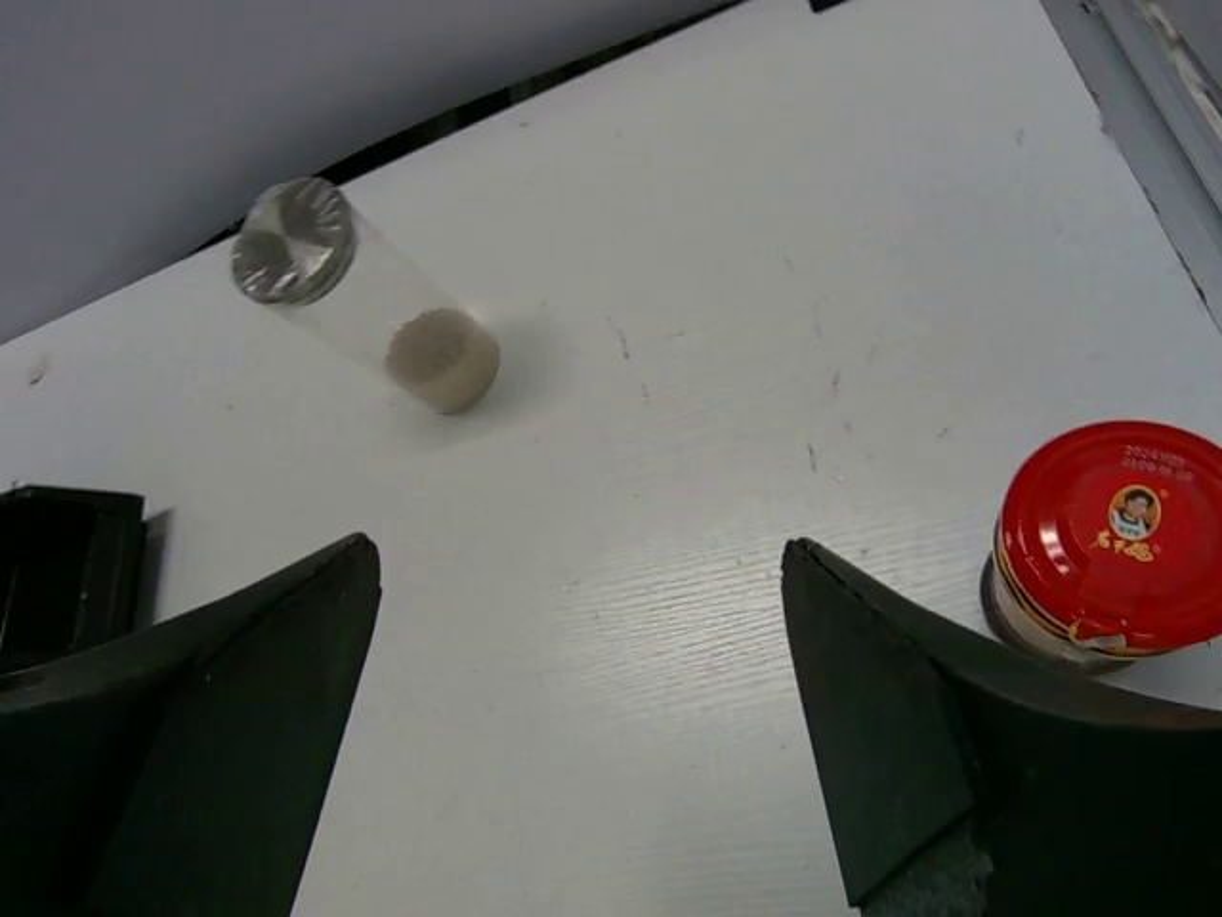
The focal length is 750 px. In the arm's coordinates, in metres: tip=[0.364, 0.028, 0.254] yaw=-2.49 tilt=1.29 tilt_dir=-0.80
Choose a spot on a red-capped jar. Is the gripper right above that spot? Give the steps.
Red-capped jar: at (1106, 545)
Where the gripper would land: (791, 677)
Gap right in the image ≈ 0.112 m
Gap up in the image ≈ 0.016 m
Image right, in the arm's axes = (cos(yaw), sin(yaw)) = (cos(-2.49), sin(-2.49)) = (-0.795, -0.606)
Image up, in the arm's axes = (-sin(yaw), cos(yaw)) = (0.606, -0.795)
Move = gap right × image right + gap up × image up = 0.112 × (-0.795, -0.606) + 0.016 × (0.606, -0.795) = (-0.079, -0.081) m
New position = tip + move = (0.364, 0.028) + (-0.079, -0.081) = (0.285, -0.053) m
Distance to move = √((-0.079)² + (-0.081)²) = 0.113 m
Lined up (within 0.02 m)? 0.113 ≥ 0.02, so no
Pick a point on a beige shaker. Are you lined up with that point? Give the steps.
Beige shaker: at (375, 297)
Where the gripper would land: (791, 677)
Gap right in the image ≈ -0.174 m
Gap up in the image ≈ 0.182 m
Image right, in the arm's axes = (cos(yaw), sin(yaw)) = (cos(-2.49), sin(-2.49)) = (-0.795, -0.606)
Image up, in the arm's axes = (-sin(yaw), cos(yaw)) = (0.606, -0.795)
Move = gap right × image right + gap up × image up = -0.174 × (-0.795, -0.606) + 0.182 × (0.606, -0.795) = (0.249, -0.039) m
New position = tip + move = (0.364, 0.028) + (0.249, -0.039) = (0.613, -0.011) m
Distance to move = √(0.249² + (-0.039)²) = 0.252 m
Lined up (within 0.02 m)? 0.252 ≥ 0.02, so no
